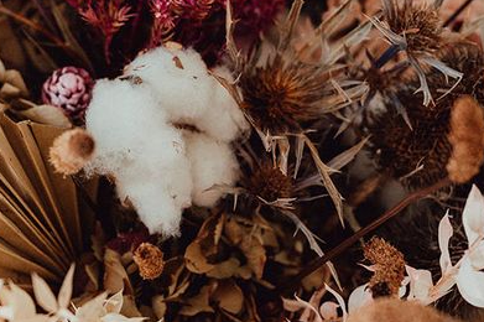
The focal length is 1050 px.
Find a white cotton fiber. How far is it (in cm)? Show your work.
Pixel: (165, 136)
Edge pixels: (155, 50), (175, 233)
Size in pixels = √((175 − 155)² + (233 − 50)²) = 184 px
Physical size ≈ 7.0 cm
Distance from the camera = focal length × physical size / size in pixels = 1050 × 7.0 / 184 = 39.9 cm
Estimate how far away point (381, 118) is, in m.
0.435
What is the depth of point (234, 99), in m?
0.408
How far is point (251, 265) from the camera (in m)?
0.412
